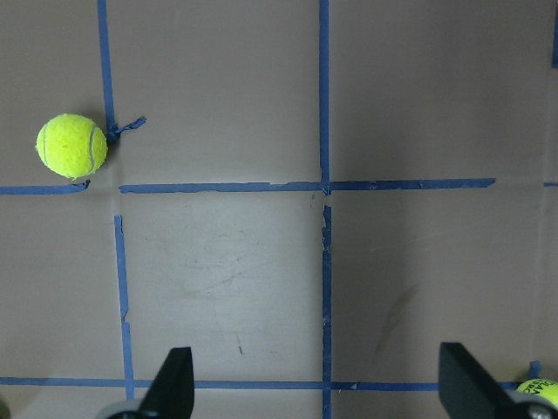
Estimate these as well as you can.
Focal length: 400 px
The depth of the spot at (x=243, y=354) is 48.3 cm.
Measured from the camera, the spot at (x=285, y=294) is 47.0 cm away.
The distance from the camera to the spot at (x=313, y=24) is 42.7 cm.
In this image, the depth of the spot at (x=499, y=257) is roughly 45.2 cm.
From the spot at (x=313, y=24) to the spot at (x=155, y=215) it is 27.3 cm.
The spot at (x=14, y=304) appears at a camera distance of 48.7 cm.
